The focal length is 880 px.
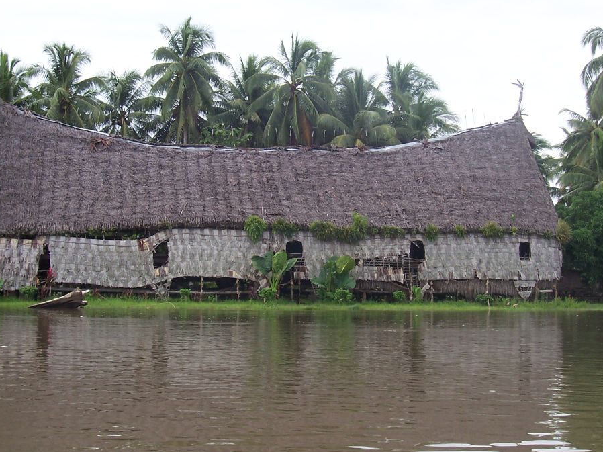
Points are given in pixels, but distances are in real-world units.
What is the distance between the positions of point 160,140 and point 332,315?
21.0m

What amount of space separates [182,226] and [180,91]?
37.0 ft

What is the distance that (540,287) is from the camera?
2829 cm

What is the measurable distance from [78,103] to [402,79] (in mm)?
15697

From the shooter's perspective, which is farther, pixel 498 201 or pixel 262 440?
pixel 498 201

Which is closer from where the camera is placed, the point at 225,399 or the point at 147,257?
the point at 225,399

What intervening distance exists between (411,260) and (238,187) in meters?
5.64

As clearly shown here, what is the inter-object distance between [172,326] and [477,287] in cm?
1424

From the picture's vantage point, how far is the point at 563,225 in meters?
28.3

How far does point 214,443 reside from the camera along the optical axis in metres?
5.58

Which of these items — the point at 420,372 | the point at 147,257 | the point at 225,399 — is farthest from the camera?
the point at 147,257

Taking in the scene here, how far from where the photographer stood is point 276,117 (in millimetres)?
36316

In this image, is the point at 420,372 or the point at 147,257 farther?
the point at 147,257

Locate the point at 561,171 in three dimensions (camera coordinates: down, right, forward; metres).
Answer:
(-2.46, 11.73, 40.19)

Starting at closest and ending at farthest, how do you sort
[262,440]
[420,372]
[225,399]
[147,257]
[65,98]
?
[262,440] < [225,399] < [420,372] < [147,257] < [65,98]

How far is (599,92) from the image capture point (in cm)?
3035

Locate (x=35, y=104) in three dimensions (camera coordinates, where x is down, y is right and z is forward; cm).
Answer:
(-468, -1023, 3361)

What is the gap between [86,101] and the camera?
110 feet

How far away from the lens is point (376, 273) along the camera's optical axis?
86.6 feet

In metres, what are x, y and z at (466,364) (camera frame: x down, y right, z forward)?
(1.55, 1.84, 10.00)

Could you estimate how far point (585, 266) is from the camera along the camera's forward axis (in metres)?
30.6

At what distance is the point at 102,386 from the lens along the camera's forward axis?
25.5 feet

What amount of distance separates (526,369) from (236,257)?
16.2 m
